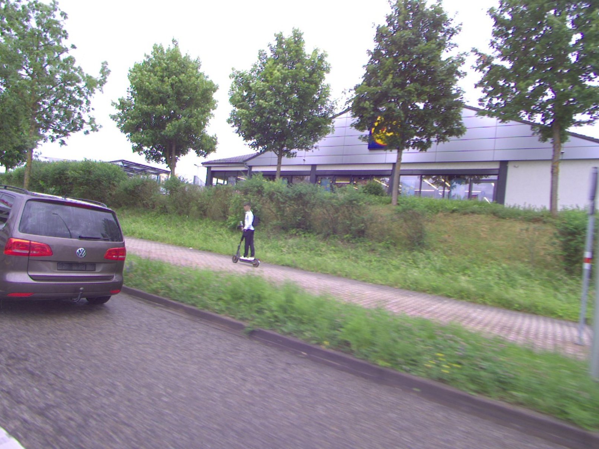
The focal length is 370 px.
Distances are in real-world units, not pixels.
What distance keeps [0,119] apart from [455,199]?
73.0ft

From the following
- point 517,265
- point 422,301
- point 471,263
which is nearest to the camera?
point 422,301

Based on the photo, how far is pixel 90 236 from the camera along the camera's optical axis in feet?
17.9

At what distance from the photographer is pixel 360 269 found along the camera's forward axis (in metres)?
12.0

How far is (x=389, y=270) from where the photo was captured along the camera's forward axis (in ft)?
38.0

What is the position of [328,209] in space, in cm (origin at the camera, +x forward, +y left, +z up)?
(1600, -126, 63)

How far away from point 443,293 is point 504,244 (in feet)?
16.3

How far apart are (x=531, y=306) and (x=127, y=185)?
22312 mm

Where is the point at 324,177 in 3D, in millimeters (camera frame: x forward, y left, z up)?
(27779, -1925, 3414)

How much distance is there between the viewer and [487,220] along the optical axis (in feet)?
50.9

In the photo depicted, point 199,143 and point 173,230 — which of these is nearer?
point 173,230

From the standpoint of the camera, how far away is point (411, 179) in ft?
79.9

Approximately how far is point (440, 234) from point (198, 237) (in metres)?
11.4

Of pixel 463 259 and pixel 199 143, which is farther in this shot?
pixel 199 143

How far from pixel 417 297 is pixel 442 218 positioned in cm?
736

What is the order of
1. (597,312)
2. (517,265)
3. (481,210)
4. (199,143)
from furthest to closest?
(199,143) > (481,210) > (517,265) > (597,312)

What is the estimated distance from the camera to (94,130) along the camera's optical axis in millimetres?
15087

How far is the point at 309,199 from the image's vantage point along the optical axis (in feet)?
53.1

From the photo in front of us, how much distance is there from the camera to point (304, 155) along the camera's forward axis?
28509 mm

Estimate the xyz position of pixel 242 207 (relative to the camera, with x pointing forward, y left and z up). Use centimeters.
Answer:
(1831, 278, 78)

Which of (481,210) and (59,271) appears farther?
(481,210)

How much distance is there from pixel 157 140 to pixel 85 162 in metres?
5.29

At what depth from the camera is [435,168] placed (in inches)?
912
